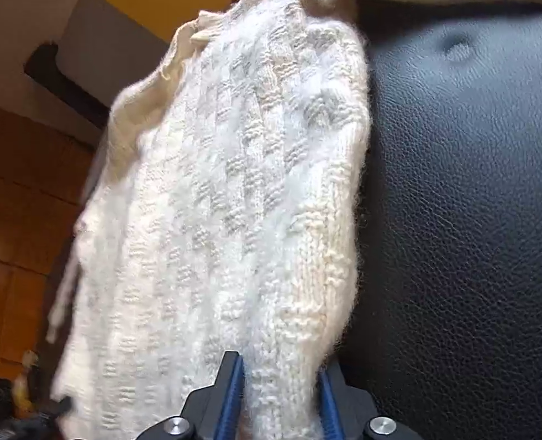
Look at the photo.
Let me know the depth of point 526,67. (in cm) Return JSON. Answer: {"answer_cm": 9.8}
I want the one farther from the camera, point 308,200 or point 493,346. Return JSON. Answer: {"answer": "point 308,200"}
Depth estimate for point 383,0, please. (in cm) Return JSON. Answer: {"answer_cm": 17.2}
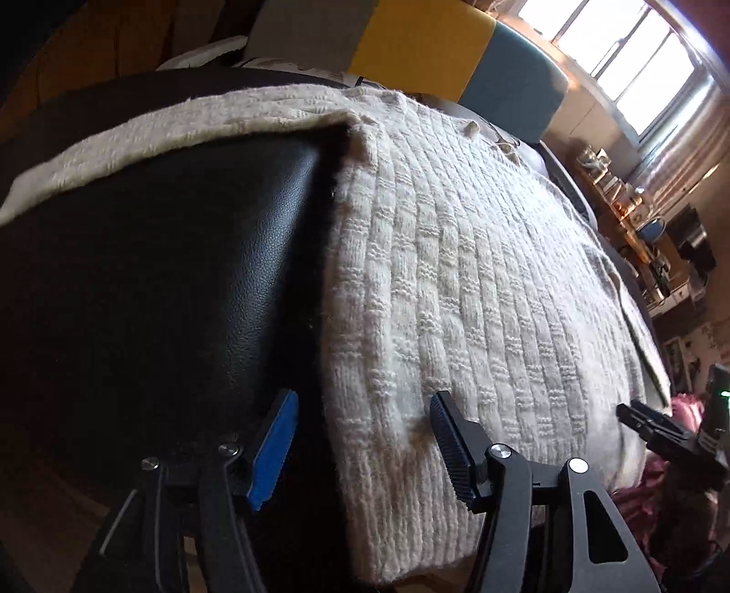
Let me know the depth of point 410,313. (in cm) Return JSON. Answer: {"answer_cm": 13.7}
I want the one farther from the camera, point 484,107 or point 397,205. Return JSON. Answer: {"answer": "point 484,107"}
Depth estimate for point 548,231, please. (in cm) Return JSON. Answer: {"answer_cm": 27.8}
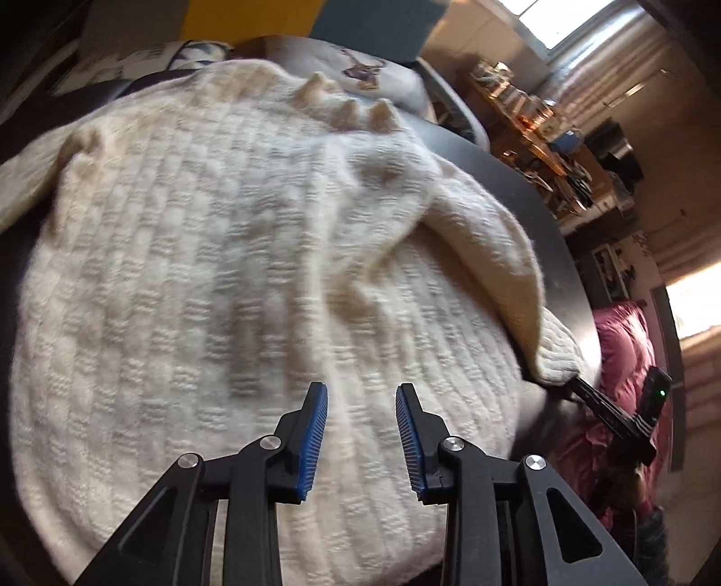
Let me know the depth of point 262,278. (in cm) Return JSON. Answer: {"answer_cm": 14.0}
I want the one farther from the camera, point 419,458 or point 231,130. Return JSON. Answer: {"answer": "point 231,130"}
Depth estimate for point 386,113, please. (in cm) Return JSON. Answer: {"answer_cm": 24.8}
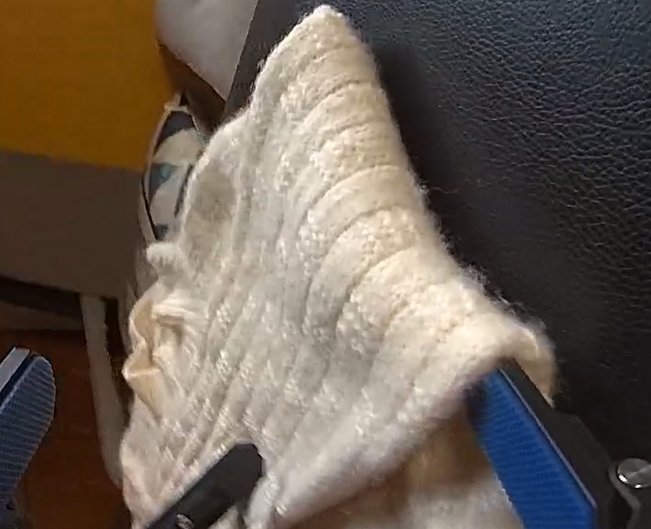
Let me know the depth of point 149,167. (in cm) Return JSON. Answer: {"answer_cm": 81.7}
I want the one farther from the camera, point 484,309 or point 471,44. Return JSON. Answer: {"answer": "point 471,44"}
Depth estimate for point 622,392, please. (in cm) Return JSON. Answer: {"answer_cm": 10.9}
